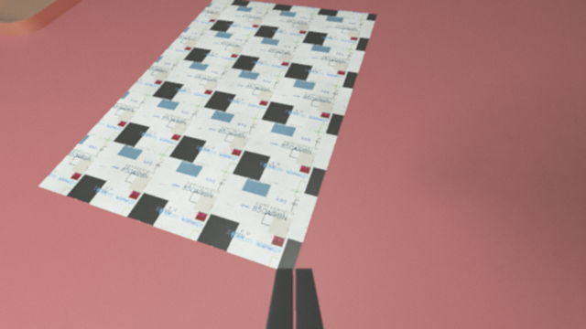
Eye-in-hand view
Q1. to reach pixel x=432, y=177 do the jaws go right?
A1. Yes

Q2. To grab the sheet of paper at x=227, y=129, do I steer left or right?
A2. Left

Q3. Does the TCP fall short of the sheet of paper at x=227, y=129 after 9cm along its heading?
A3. Yes

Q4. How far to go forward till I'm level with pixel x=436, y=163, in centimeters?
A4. 11.3cm

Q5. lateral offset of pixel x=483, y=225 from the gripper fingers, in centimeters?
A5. Right 12.0cm

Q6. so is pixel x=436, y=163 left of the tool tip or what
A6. No

